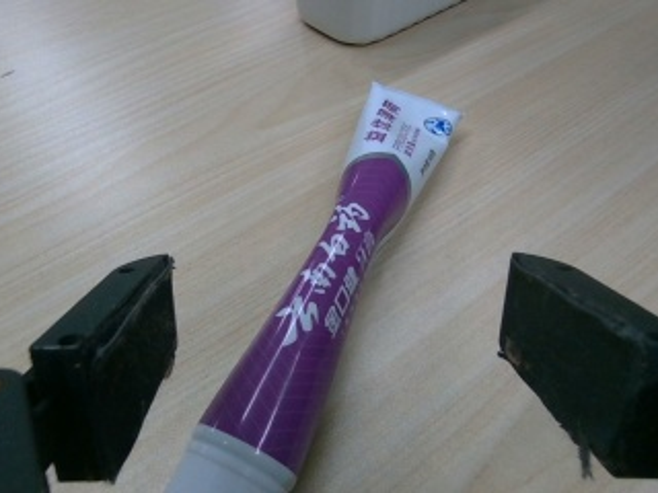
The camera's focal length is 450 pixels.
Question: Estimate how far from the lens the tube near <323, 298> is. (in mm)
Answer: 126 mm.

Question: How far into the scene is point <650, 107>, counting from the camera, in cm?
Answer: 23.1 cm.

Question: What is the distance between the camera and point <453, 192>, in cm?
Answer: 19.6 cm.

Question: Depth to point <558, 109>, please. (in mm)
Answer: 231 mm.

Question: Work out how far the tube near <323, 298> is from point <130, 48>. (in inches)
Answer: 9.6 in.

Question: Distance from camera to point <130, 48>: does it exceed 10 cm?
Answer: Yep.

